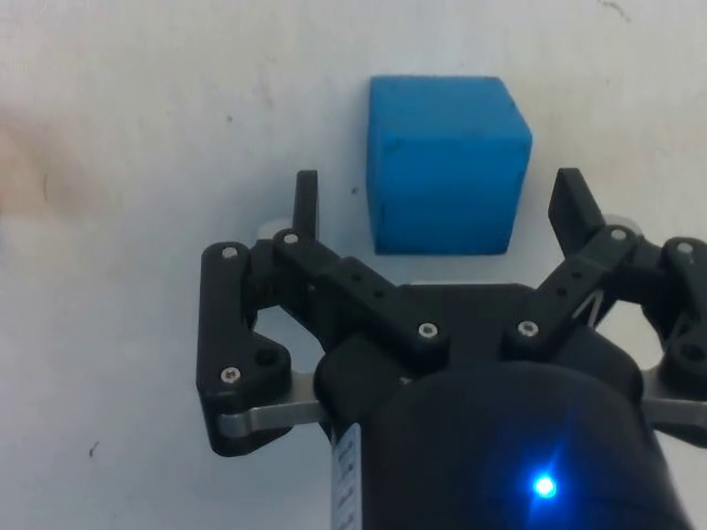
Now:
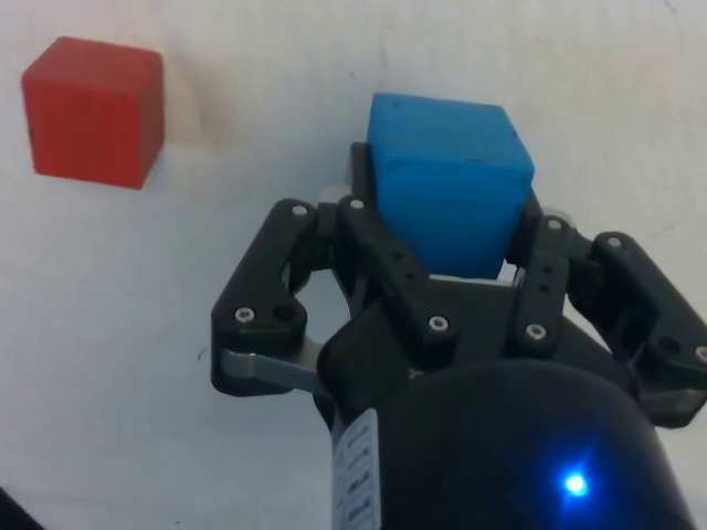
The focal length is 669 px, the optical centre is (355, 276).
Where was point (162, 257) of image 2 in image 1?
[25, 347]
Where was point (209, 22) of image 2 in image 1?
[29, 64]
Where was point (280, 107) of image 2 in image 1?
[142, 163]
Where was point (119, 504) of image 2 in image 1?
out of view
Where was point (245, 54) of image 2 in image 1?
[85, 101]
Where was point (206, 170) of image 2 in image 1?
[60, 244]
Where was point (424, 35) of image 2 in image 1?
[315, 65]
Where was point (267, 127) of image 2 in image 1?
[131, 188]
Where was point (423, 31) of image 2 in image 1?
[313, 60]
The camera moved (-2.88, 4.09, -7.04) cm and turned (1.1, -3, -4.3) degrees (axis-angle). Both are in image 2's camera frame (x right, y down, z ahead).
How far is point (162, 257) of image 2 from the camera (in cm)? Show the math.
In image 1: (25, 347)
Lens distortion: small
Without the rotation = (25, 347) rotated by (-1.1, 3, 4.3) degrees = (62, 335)
Disparity in x = 62 - 162 = -100 px
Pixels from centre = 62 - 355 = -293 px
Depth = (focal length * move right - pixels from centre * move ahead) / disparity = (669 * (-2.88) - (-293) * (-7.04)) / (-100) = (-1926.72 - 2062.72) / (-100) = -3989.44 / (-100) = 39.9 cm
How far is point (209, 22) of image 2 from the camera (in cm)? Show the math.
In image 1: (29, 64)
Lens distortion: small
Without the rotation = (29, 64) rotated by (-1.1, 3, 4.3) degrees = (89, 61)
Disparity in x = 89 - 209 = -120 px
Pixels from centre = 89 - 355 = -266 px
Depth = (focal length * move right - pixels from centre * move ahead) / disparity = (669 * (-2.88) - (-266) * (-7.04)) / (-120) = (-1926.72 - 1872.64) / (-120) = -3799.36 / (-120) = 31.7 cm
